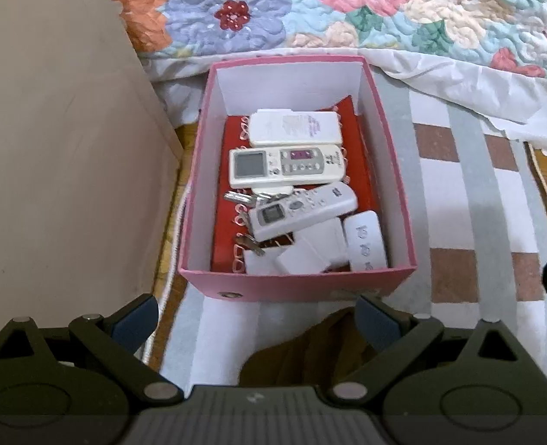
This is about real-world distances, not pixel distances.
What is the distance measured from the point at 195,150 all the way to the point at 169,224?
0.139 meters

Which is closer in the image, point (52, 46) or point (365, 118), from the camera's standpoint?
point (52, 46)

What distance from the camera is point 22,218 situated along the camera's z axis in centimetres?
16.9

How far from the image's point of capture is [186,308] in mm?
361

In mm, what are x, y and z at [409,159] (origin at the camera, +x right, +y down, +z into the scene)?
(196, -90, 429)

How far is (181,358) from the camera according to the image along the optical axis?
0.335 m

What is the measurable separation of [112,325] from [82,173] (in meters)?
0.196

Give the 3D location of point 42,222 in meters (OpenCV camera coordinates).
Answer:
(-0.167, 0.000, 0.191)

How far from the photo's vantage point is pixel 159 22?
1.052ft

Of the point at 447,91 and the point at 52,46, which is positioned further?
the point at 447,91

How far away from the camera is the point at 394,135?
44.8 centimetres

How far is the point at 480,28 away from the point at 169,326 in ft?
1.890

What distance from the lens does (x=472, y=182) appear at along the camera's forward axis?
0.406 m

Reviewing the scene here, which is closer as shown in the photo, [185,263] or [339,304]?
[185,263]

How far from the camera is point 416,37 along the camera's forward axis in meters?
0.375

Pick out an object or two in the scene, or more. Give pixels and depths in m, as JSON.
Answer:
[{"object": "screen", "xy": [251, 165], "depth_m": 0.392}, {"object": "tilted grey-screened remote", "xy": [303, 211], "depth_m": 0.353}, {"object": "pink box", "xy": [206, 198], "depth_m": 0.356}, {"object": "beige panel", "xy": [24, 163], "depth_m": 0.168}]

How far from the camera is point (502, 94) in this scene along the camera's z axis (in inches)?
15.09

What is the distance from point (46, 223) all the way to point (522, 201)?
58.4 cm
